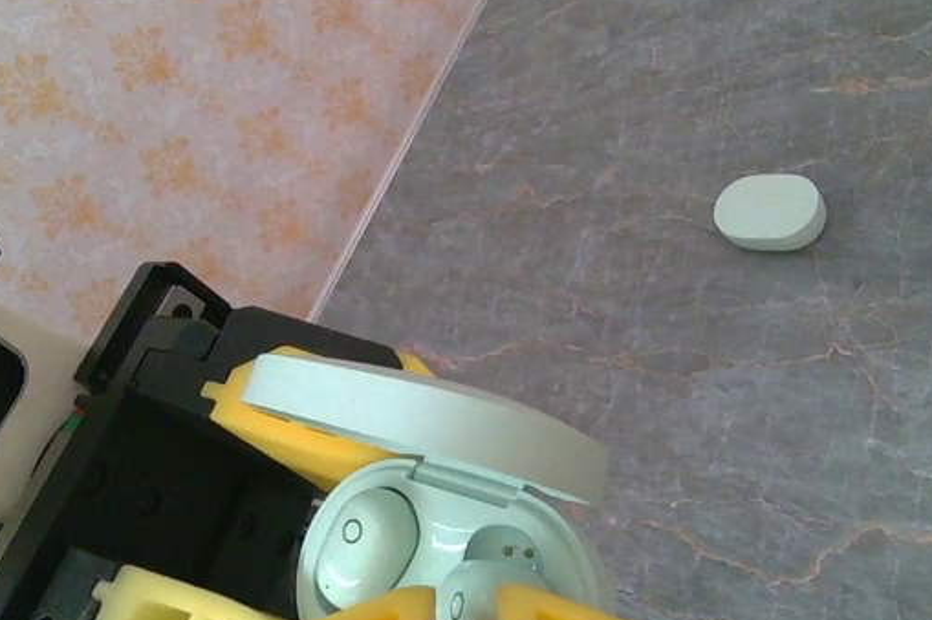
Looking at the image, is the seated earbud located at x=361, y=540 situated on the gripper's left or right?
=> The seated earbud located at x=361, y=540? left.
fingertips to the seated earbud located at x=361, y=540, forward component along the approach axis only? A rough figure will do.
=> 3 centimetres from the fingertips.
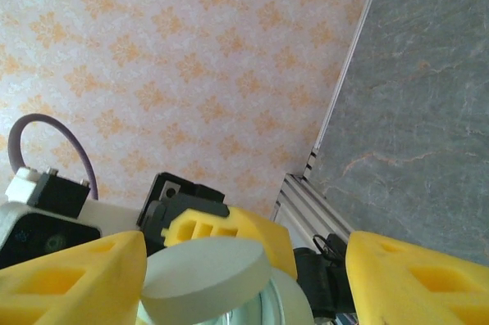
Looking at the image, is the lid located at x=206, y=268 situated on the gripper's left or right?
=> The lid located at x=206, y=268? left.
